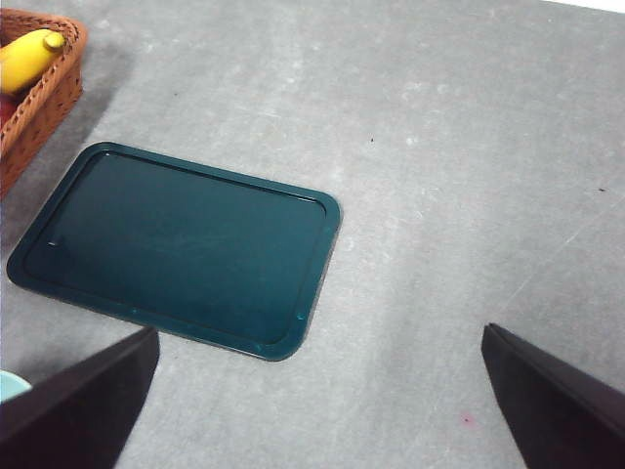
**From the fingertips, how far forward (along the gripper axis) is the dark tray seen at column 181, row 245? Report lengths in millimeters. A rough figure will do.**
264 millimeters.

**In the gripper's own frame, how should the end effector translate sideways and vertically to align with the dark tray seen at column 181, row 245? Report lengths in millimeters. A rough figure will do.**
126 millimeters left / 83 millimeters down.

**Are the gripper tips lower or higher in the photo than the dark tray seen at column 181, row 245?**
Lower.

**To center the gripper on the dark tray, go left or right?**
Left.

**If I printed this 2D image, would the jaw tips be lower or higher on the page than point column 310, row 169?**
Lower.

